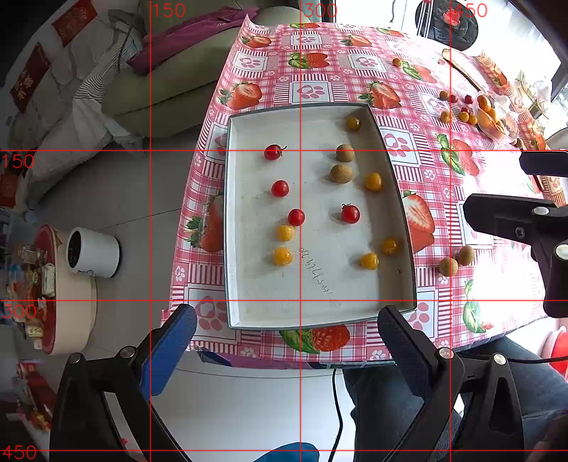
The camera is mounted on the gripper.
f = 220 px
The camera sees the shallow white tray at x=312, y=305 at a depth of 24 cm.
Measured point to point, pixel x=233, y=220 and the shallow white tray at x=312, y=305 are 14 cm apart.
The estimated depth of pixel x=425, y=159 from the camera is 27 cm.
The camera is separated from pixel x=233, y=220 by 27 cm.
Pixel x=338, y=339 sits 23 cm from the camera.
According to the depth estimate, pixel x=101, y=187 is 106 cm from the camera.
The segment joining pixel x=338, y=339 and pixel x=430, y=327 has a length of 12 cm.
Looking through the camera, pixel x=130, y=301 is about 88 cm away.
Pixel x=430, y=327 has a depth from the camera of 22 cm.
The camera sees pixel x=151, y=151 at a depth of 104 cm.
